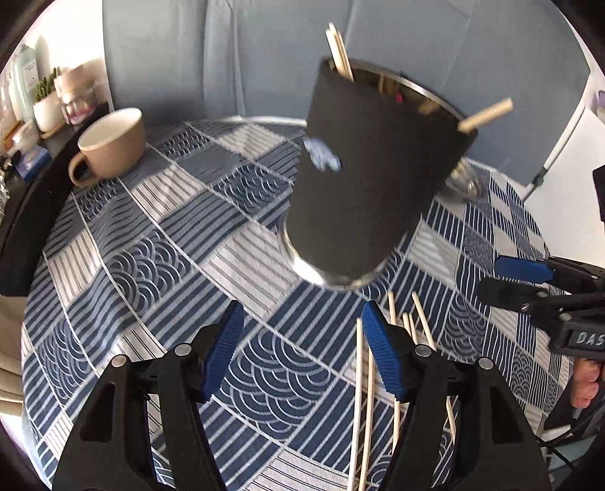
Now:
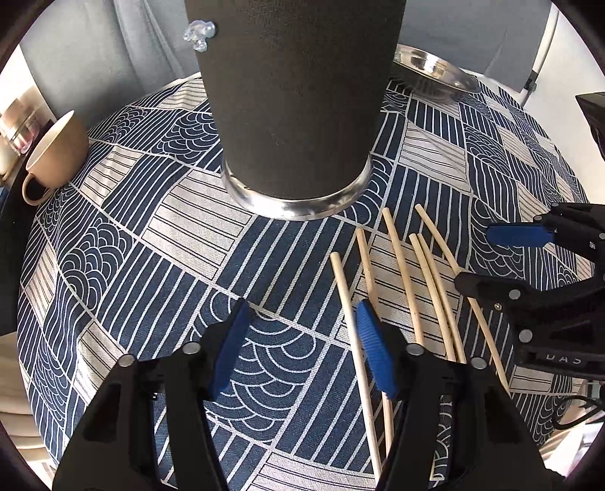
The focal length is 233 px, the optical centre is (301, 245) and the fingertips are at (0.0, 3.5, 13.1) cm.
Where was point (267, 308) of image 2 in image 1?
[302, 347]
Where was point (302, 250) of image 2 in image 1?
[331, 311]
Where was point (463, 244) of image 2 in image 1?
[438, 327]
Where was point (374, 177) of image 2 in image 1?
[387, 267]
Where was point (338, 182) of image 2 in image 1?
[367, 264]
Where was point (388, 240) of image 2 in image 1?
[388, 315]
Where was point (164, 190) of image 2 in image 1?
[226, 233]
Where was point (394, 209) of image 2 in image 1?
[397, 293]
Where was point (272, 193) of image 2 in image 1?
[315, 263]
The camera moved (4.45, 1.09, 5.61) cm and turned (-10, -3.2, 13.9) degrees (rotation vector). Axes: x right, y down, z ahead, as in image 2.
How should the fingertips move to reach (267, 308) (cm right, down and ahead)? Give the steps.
Match in image 1: (302, 347)
Lens distortion: small
Corrected for the turn = (302, 347) rotated by (10, 3.2, -13.9) degrees = (333, 298)
Parallax in x = 333 - 267 = 66 px
Pixels from centre = 333 - 301 = 32 px
Depth = (focal length * move right - pixels from centre * move ahead) / parallax = (233 * 4.45 - 32 * 5.61) / 66 = (1036.85 - 179.52) / 66 = 857.33 / 66 = 13.0 cm
Right of the camera = (x - centre x) * depth / focal length = (267 - 301) * 13.0 / 233 = -1.9 cm
Down from the camera = (y - centre y) * depth / focal length = (308 - 245) * 13.0 / 233 = 3.5 cm
From the fingertips = (right, down, depth) - fingertips = (-1.9, 3.5, 13.0) - (0.0, 3.5, 13.1) = (-1.9, 0.0, -0.1) cm
Between the fingers? yes
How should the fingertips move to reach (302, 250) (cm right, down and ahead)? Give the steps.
Match in image 1: (331, 311)
Lens distortion: small
Corrected for the turn = (331, 311) rotated by (10, 3.2, -13.9) degrees = (353, 259)
Parallax in x = 353 - 302 = 51 px
Pixels from centre = 353 - 301 = 52 px
Depth = (focal length * move right - pixels from centre * move ahead) / parallax = (233 * 4.45 - 52 * 5.61) / 51 = (1036.85 - 291.72) / 51 = 745.13 / 51 = 14.6 cm
Right of the camera = (x - centre x) * depth / focal length = (302 - 301) * 14.6 / 233 = 0.1 cm
Down from the camera = (y - centre y) * depth / focal length = (250 - 245) * 14.6 / 233 = 0.3 cm
From the fingertips = (right, down, depth) - fingertips = (0.1, 0.3, 14.6) - (0.0, 3.5, 13.1) = (0.1, -3.2, 1.5) cm
Between the fingers? no
